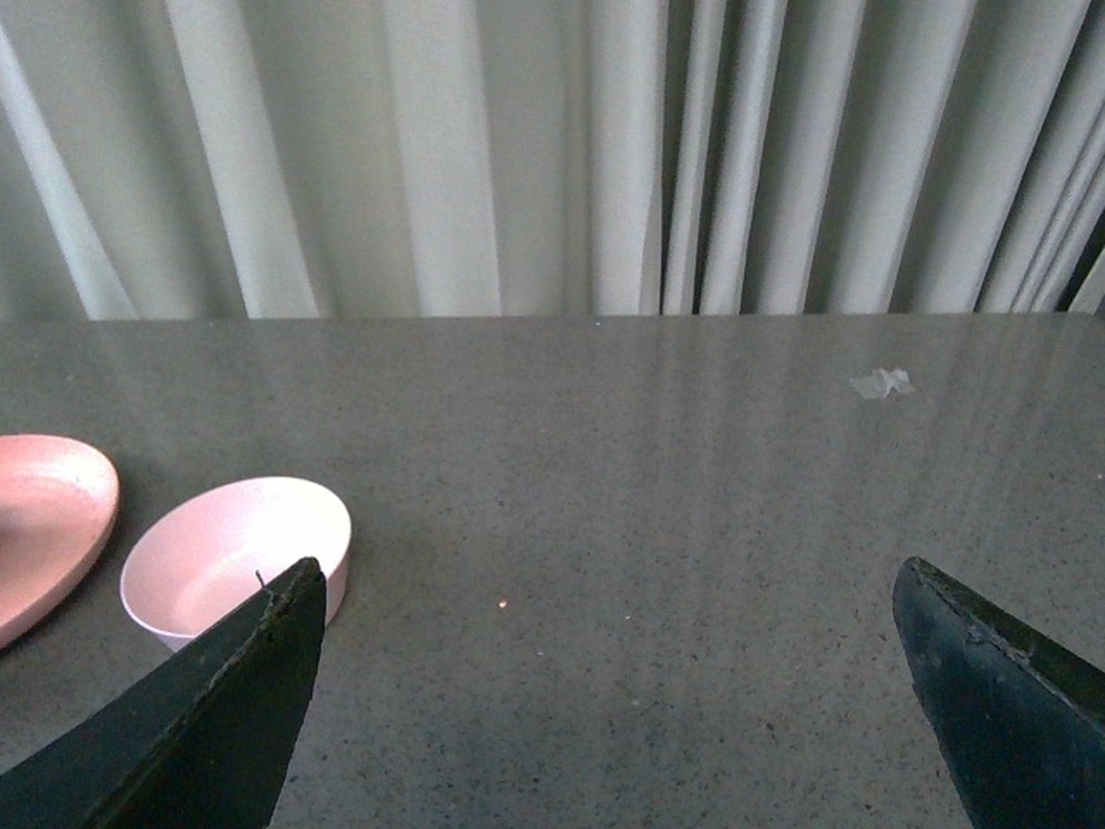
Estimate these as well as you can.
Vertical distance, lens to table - 30.1 cm
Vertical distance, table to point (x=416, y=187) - 13.3 cm
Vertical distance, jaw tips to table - 22.6 cm
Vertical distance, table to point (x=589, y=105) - 20.0 cm
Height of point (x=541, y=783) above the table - 0.0 cm
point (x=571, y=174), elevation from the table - 14.0 cm
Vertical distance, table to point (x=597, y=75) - 22.6 cm
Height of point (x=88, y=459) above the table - 2.2 cm
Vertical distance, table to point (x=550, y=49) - 24.5 cm
